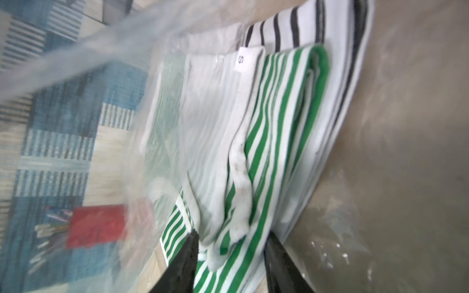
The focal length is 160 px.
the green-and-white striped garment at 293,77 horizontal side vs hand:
right
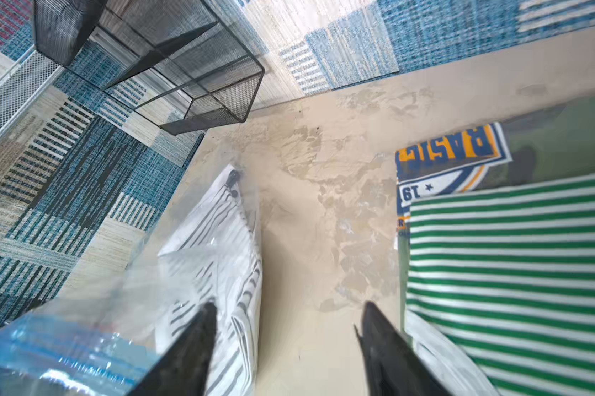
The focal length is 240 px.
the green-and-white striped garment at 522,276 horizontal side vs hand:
right
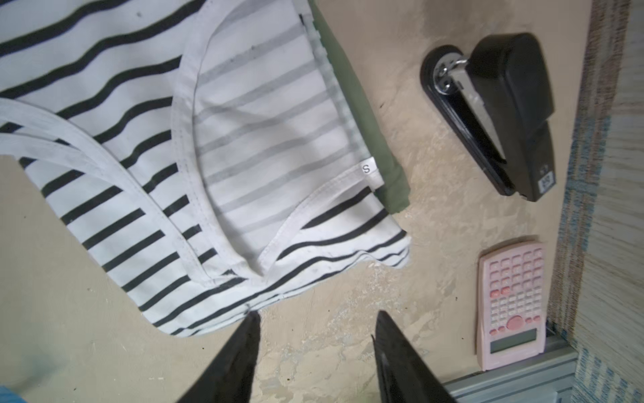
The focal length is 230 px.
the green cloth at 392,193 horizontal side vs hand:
right
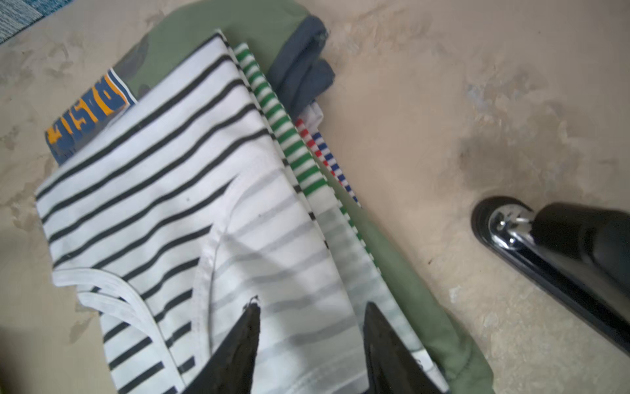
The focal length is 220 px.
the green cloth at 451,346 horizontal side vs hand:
right
